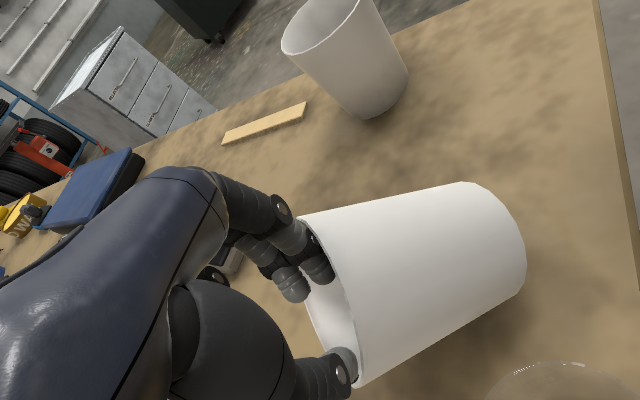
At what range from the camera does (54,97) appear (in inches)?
184.17

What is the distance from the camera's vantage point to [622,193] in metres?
0.233

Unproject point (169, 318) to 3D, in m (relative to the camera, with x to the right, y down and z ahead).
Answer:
(-0.033, 0.026, 0.090)

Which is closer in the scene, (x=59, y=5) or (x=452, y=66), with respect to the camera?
(x=452, y=66)

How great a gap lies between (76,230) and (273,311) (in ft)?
0.876

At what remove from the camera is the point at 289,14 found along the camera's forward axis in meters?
2.981

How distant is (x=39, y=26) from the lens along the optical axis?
15.308 ft

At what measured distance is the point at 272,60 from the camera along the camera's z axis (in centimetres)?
274.9

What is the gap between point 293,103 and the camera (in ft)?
1.688

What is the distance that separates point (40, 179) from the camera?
12.873 ft

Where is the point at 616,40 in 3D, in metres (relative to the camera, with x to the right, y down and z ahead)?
(0.913, -0.491, 1.259)

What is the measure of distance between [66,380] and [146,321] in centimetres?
1.7

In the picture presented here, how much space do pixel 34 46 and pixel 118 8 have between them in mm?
1302

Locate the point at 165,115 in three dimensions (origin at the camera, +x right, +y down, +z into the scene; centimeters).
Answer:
(-86.2, -47.1, 228.1)

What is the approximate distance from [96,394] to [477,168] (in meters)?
0.284

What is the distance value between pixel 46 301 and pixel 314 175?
34.7cm

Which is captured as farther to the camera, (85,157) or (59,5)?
(59,5)

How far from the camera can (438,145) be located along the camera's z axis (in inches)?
13.15

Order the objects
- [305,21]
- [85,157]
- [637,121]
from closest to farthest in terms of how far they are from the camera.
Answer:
[305,21], [637,121], [85,157]

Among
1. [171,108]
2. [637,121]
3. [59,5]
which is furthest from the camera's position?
[59,5]

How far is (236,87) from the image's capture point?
288.8cm

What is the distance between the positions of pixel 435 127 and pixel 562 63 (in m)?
0.101

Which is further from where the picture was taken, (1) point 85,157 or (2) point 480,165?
(1) point 85,157
